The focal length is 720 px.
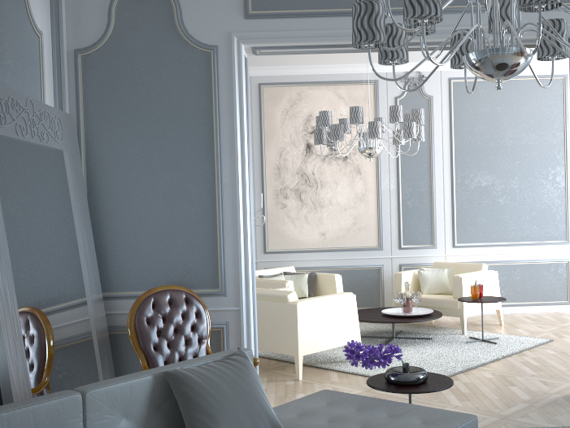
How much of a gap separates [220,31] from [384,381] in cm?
216

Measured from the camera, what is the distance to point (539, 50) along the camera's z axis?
2772 mm

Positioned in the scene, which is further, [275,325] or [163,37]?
[275,325]

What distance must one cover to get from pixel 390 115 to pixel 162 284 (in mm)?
2723

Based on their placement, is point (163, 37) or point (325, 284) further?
point (325, 284)

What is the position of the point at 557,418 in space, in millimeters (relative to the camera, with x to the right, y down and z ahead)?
(1542, 1158, 4027)

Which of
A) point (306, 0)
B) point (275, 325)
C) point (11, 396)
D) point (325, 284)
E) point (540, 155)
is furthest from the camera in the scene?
point (540, 155)

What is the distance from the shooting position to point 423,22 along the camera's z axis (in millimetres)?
2164

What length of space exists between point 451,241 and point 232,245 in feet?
13.8

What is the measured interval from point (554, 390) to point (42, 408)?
3521 millimetres

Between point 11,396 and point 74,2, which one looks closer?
point 11,396

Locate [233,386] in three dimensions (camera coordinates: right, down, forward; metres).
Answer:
(-0.19, 0.63, 2.62)

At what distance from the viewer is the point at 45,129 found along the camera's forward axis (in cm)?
356

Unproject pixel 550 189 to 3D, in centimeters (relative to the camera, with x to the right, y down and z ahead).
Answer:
(290, -27, 779)

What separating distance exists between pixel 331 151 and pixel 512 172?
199 cm

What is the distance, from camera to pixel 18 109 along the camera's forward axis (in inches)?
127

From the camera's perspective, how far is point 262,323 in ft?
17.9

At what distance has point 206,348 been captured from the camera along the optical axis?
13.2 feet

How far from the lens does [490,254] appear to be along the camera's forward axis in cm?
781

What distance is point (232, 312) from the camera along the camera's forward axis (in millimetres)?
4188

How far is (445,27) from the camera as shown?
4.15 meters

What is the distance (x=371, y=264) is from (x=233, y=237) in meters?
3.86

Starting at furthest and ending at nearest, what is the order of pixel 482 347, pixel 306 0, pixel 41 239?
1. pixel 482 347
2. pixel 306 0
3. pixel 41 239
